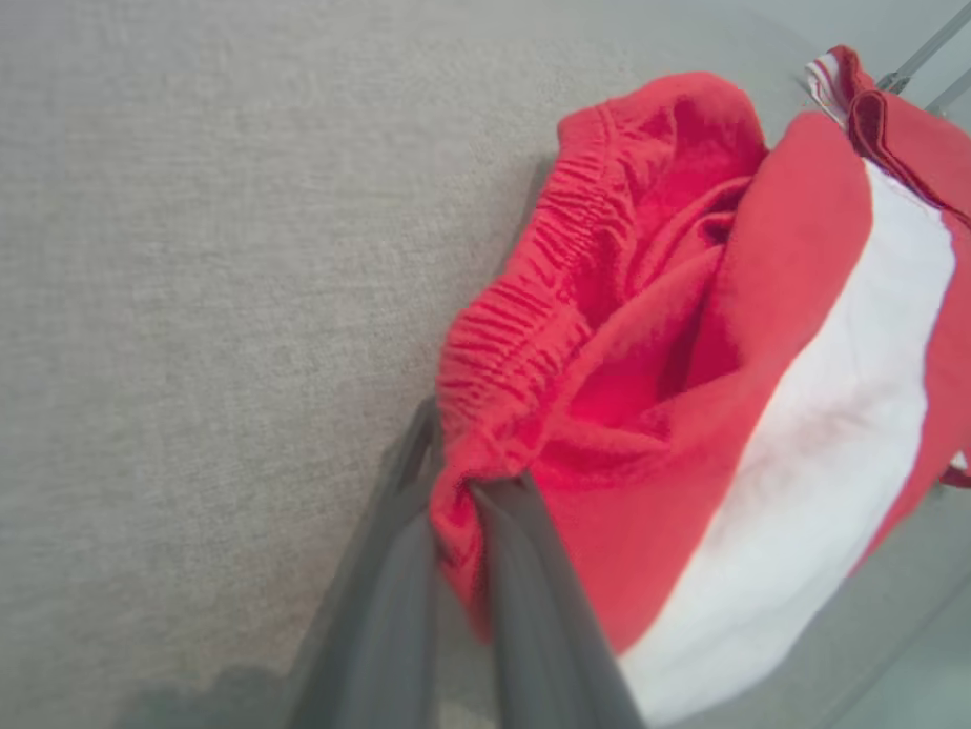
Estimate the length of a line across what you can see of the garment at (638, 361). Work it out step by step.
Real size ≈ 12.1 cm
Endpoints: (507, 263), (878, 542)
Size in pixels = √((878 − 507)² + (542 − 263)²) = 464 px
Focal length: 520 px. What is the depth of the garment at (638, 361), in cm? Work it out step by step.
Distance = focal length × real size / size in pixels = 520 × 12.1 / 464 = 13.6 cm
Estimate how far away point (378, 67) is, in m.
0.202
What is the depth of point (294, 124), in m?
0.170
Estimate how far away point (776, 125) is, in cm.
32.8
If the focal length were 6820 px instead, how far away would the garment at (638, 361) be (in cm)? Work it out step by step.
Distance = focal length × real size / size in pixels = 6820 × 12.1 / 464 = 177.8 cm
